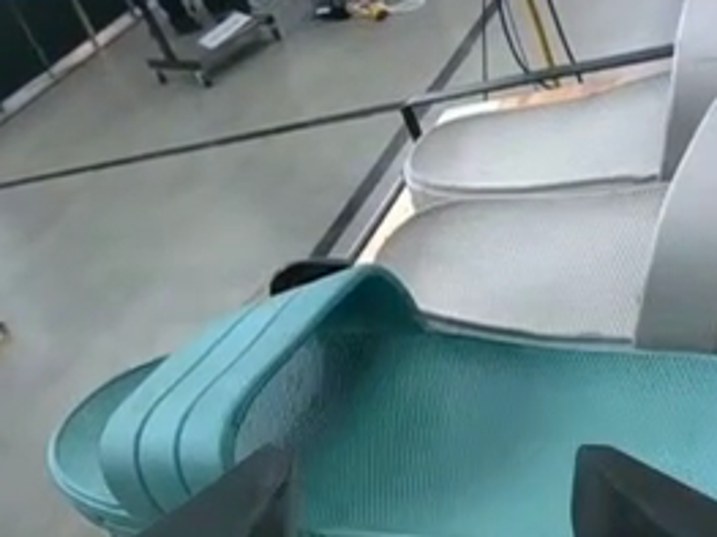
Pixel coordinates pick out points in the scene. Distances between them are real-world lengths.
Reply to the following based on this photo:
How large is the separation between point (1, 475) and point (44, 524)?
32.3 centimetres

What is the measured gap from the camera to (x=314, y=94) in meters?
3.802

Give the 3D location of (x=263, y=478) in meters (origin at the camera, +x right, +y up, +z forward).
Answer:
(-0.010, -0.022, 0.092)

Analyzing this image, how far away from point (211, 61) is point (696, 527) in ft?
14.999

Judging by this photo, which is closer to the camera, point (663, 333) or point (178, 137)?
point (663, 333)

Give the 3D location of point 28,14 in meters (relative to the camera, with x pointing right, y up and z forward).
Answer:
(-1.965, 1.501, 5.344)

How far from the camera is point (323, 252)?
266.5cm

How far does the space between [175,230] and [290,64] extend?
1374 mm

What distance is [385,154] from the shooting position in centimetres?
305.2

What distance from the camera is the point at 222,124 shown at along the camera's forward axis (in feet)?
12.968

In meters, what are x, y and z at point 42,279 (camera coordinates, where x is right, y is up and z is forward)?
(-1.198, -0.045, 3.344)

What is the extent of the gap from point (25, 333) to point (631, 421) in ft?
9.918

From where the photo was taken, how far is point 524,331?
293mm

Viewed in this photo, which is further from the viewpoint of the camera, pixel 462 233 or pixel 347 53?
pixel 347 53

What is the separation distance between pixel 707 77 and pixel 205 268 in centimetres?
264.3

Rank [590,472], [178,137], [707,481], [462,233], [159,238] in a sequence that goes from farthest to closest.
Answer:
[178,137] → [159,238] → [462,233] → [707,481] → [590,472]

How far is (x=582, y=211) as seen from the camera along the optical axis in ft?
1.112

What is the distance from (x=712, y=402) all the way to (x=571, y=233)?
106 millimetres

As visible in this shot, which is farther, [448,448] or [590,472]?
[448,448]

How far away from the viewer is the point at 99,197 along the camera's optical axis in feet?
12.432

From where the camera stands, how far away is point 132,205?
358.3 cm

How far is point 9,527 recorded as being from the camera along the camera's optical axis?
7.069 ft

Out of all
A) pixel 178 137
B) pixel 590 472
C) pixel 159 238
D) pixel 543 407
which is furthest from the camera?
pixel 178 137
